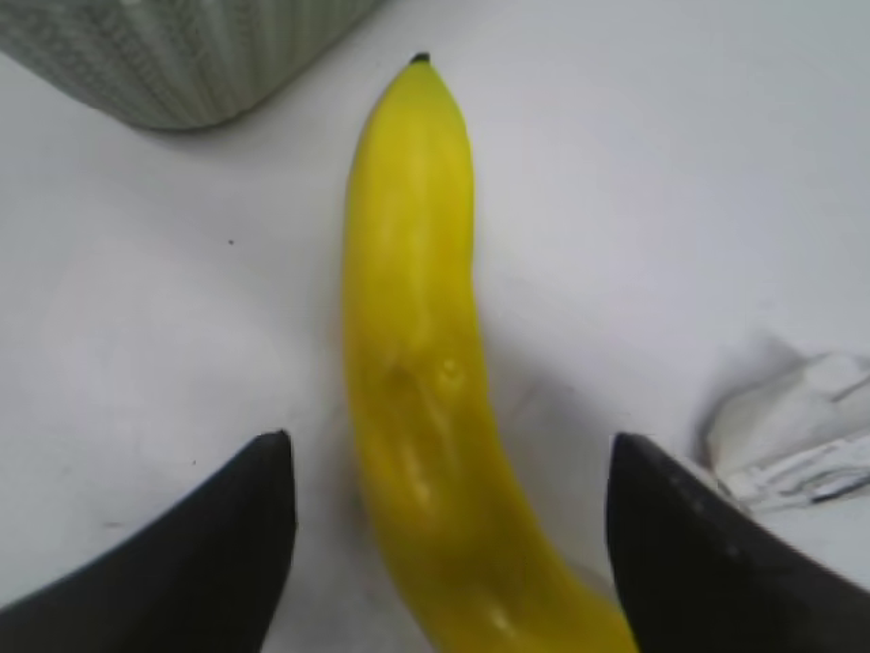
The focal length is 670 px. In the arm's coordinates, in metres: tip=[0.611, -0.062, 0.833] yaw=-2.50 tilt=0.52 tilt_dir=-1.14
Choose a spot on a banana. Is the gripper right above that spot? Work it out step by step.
Banana: pixel (409, 354)
Spot straight below the gripper: (437, 485)
Offset right in the picture ~ -0.005 m
Offset up in the picture ~ 0.028 m
Picture right, in the arm's axes = (cos(yaw), sin(yaw)) = (cos(-2.50), sin(-2.50)) = (-0.801, -0.598)
Picture up, in the arm's axes = (-sin(yaw), cos(yaw)) = (0.598, -0.801)
Move = offset right * picture right + offset up * picture up = -0.005 * (-0.801, -0.598) + 0.028 * (0.598, -0.801) = (0.021, -0.019) m
New position = tip + move = (0.611, -0.062) + (0.021, -0.019) = (0.632, -0.081) m
Distance to move = sqrt(0.021**2 + (-0.019)**2) = 0.028 m
Lined up (within 0.02 m)? 0.028 >= 0.02, so no
